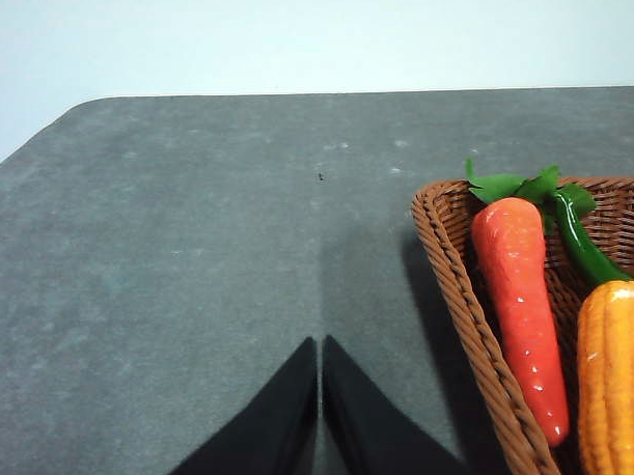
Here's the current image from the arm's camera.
What is the depth value of the point at (91, 359) (m)? Reply in plain English.
Relative to the camera, the point at (91, 359) sits at a depth of 0.282 m.
How long would a straight line from the point at (625, 404) to the point at (342, 95) be (m)? Reply in plain English.
In the real scene, the point at (625, 404) and the point at (342, 95) are separated by 0.613 m, point to point.
Distance from camera: which is greater, the point at (625, 404) or the point at (103, 317)? Reply in plain English.
As for the point at (625, 404) and the point at (103, 317), the farther away is the point at (103, 317).
How far from the camera would you say the point at (321, 440) is (m)? Reply in plain English.
In camera coordinates, the point at (321, 440) has a depth of 0.234 m.
